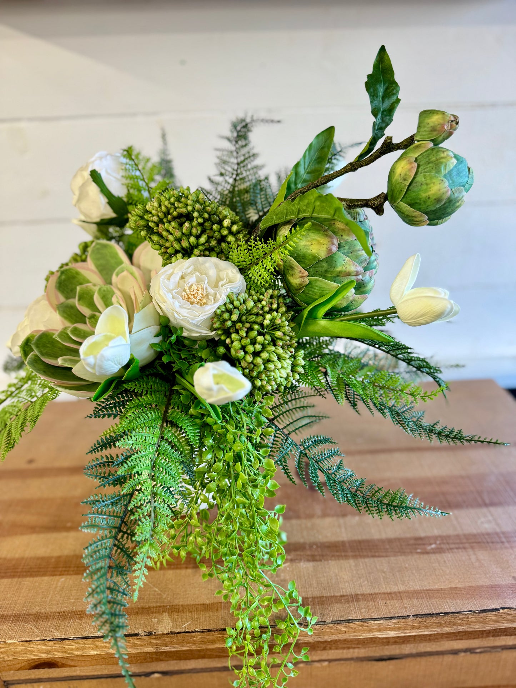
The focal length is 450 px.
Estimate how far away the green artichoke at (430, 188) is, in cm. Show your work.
Endpoints: (387, 182), (473, 182)
Real size ~ 7.8 cm
Size in pixels = 473 - 387 = 86 px
Distance = focal length * real size / size in pixels = 450 * 7.8 / 86 = 40.8 cm
